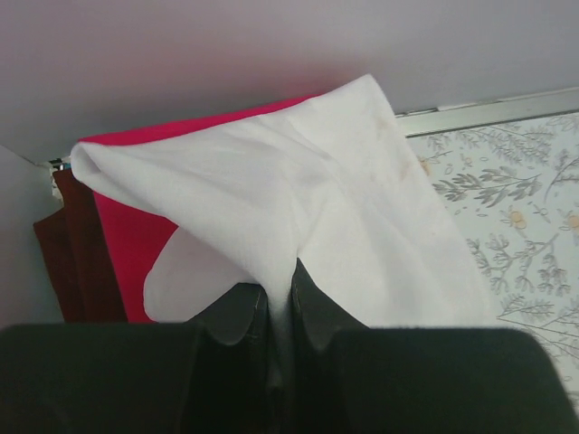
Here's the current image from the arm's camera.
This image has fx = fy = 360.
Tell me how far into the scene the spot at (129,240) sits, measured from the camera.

About 25.1 centimetres.

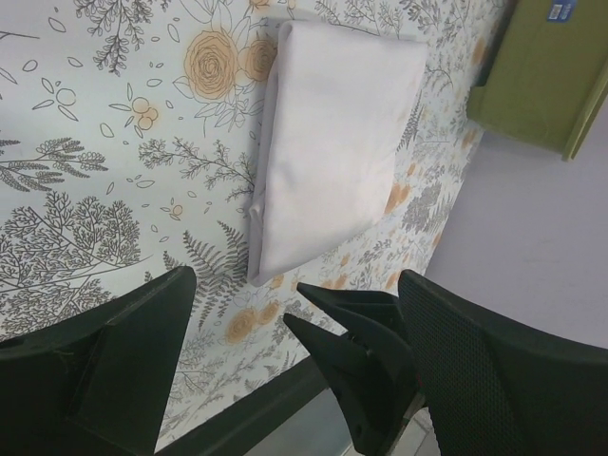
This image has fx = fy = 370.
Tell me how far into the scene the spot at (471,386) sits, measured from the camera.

About 8.6 centimetres.

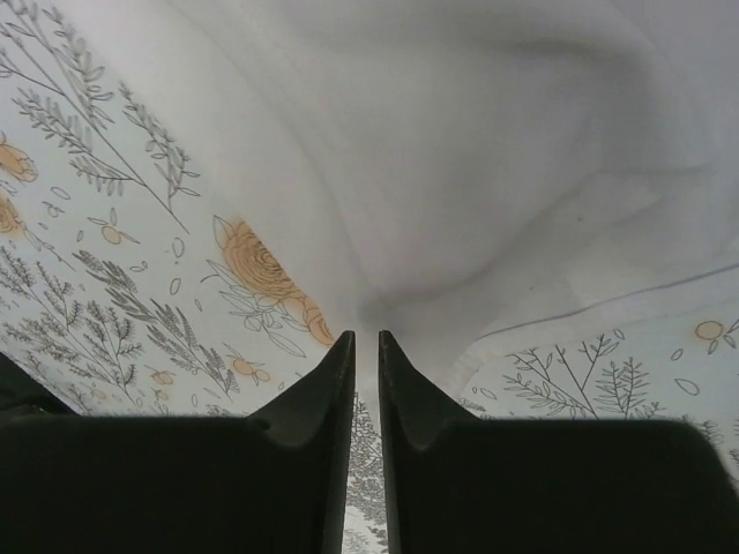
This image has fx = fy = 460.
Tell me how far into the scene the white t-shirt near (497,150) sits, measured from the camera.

About 13.0 centimetres.

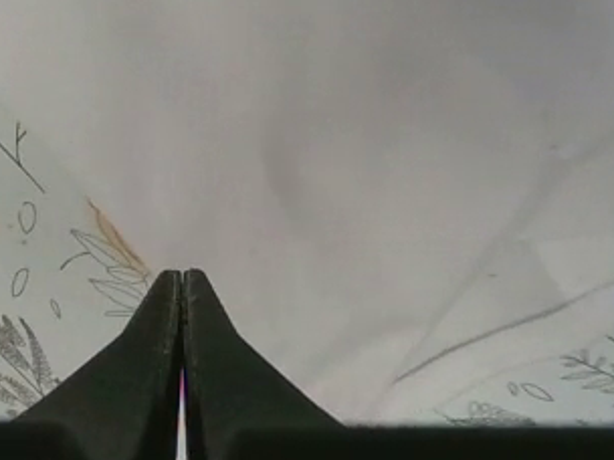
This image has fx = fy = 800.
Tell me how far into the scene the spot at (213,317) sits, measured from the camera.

About 11.6 centimetres.

